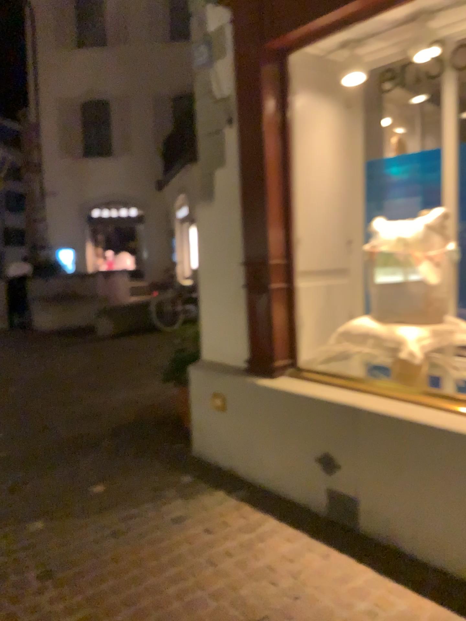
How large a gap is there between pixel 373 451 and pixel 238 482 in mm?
1103

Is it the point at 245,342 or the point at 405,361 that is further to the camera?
the point at 245,342

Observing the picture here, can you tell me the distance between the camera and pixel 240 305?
135 inches

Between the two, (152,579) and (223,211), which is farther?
(223,211)

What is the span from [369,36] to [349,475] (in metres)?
2.58

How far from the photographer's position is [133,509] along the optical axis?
3.16 m

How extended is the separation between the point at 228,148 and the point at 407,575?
2591mm

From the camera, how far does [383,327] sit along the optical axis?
2.98 meters

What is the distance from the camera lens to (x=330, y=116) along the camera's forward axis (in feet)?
12.1

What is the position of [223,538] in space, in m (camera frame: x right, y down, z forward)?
(-0.05, 1.23, 2.77)

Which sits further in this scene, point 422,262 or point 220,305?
point 220,305

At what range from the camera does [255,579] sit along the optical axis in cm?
243

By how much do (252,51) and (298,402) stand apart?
2113 mm

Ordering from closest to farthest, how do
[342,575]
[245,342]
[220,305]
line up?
[342,575] < [245,342] < [220,305]

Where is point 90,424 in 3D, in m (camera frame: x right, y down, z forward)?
(-1.26, 1.07, 4.69)

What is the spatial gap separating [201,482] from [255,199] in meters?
1.86

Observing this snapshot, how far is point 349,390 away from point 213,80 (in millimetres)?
2191

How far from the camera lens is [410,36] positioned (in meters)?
3.04

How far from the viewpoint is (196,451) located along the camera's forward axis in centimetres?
381

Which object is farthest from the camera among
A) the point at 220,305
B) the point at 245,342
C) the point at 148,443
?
the point at 148,443

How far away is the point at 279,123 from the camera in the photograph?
3.42 metres

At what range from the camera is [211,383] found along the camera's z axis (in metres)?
3.64

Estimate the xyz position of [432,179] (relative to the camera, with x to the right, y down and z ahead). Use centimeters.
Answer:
(127, -79, 335)
